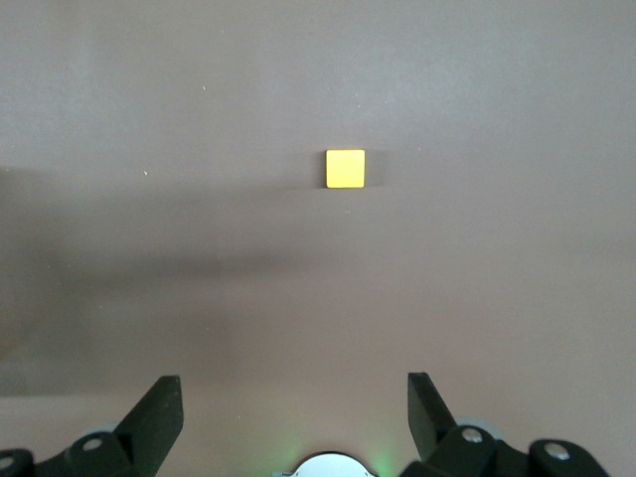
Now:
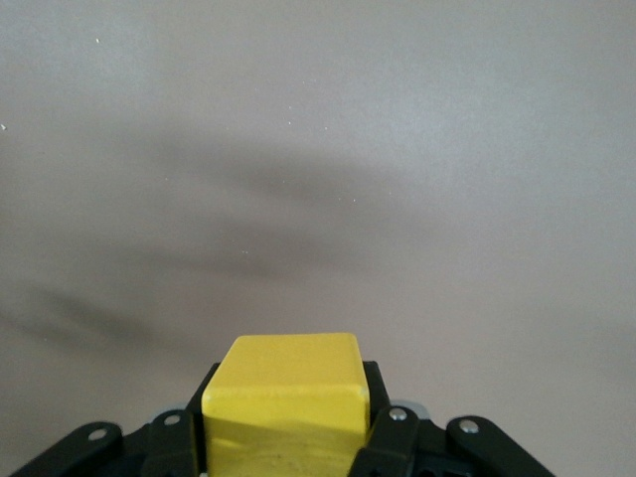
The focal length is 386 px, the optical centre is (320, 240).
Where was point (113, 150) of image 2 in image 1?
[233, 164]
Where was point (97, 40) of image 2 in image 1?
[205, 86]
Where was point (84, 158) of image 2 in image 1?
[212, 177]
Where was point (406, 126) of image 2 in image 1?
[446, 83]
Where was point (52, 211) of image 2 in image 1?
[194, 225]
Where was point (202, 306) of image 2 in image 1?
[325, 263]
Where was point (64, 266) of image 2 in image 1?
[212, 266]
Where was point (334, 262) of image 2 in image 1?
[418, 199]
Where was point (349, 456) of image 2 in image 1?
moved
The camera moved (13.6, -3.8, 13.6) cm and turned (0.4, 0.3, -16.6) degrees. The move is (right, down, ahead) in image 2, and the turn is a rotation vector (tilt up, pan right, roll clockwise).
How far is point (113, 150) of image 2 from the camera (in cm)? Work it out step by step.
Match in image 1: (233, 164)
Lens distortion: small
Corrected for the turn = (233, 164) rotated by (-0.4, -0.3, 16.6) degrees = (256, 145)
Shift in x = 256 - 113 = 143 px
Pixels from centre = 256 - 320 = -64 px
Depth = (focal length * move right - pixels from centre * move ahead) / shift = (386 * 13.6 - (-64) * 13.6) / 143 = (5249.6 - (-870.4)) / 143 = 6120 / 143 = 42.8 cm
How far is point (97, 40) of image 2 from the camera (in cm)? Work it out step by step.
Match in image 1: (205, 86)
Lens distortion: small
Corrected for the turn = (205, 86) rotated by (-0.4, -0.3, 16.6) degrees = (252, 62)
Shift in x = 252 - 97 = 155 px
Pixels from centre = 252 - 320 = -68 px
Depth = (focal length * move right - pixels from centre * move ahead) / shift = (386 * 13.6 - (-68) * 13.6) / 155 = (5249.6 - (-924.8)) / 155 = 6174.4 / 155 = 39.8 cm
